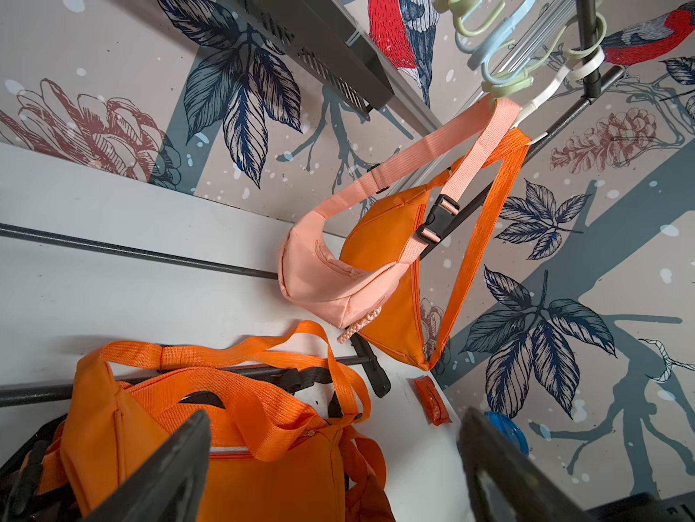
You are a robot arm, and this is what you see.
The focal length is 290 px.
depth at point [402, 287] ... 0.470 metres
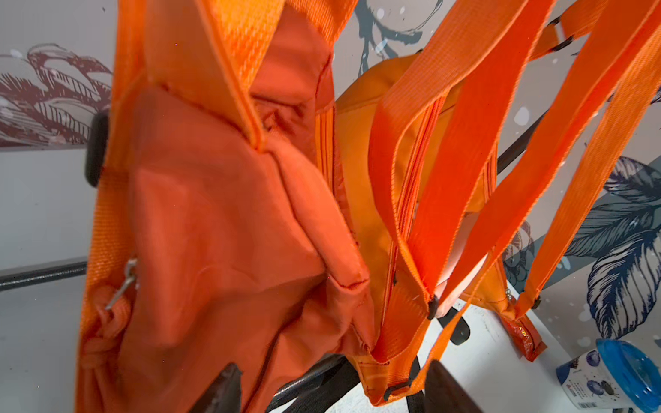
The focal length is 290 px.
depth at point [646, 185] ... 0.477 metres
